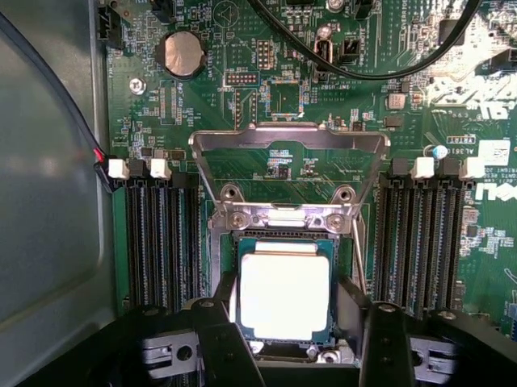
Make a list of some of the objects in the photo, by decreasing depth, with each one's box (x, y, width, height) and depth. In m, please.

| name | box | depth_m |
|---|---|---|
| black memory slot | [166, 189, 17, 124] | 0.166 |
| black memory slot | [124, 187, 18, 121] | 0.161 |
| silver screw | [129, 78, 17, 17] | 0.158 |
| silver screw | [230, 213, 16, 15] | 0.156 |
| black memory slot | [380, 188, 21, 113] | 0.152 |
| silver screw | [326, 214, 19, 19] | 0.152 |
| black memory slot | [373, 187, 16, 113] | 0.151 |
| black memory slot | [414, 189, 20, 129] | 0.151 |
| black memory slot | [400, 189, 23, 123] | 0.150 |
| black memory slot | [435, 189, 22, 120] | 0.150 |
| black memory slot | [423, 189, 21, 121] | 0.149 |
| black memory slot | [444, 189, 21, 120] | 0.146 |
| green motherboard | [107, 0, 410, 335] | 0.146 |
| silver screw | [317, 26, 15, 14] | 0.136 |
| black cable | [0, 12, 106, 149] | 0.136 |
| silver screw | [379, 304, 17, 9] | 0.106 |
| silver screw | [439, 311, 17, 9] | 0.101 |

